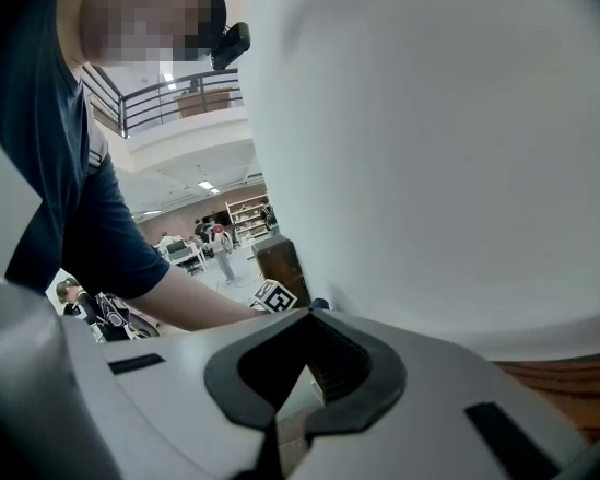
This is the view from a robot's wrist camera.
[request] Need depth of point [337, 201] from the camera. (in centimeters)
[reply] The camera is 27.3 centimeters from point [337, 201].
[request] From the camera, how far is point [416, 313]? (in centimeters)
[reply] Roughly 19.5 centimeters.
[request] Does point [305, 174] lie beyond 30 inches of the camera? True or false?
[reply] False
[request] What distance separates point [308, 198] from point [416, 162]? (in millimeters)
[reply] Approximately 261 millimeters.
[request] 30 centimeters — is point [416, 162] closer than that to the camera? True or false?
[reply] True
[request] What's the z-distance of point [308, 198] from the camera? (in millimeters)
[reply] Depth: 369 millimeters.
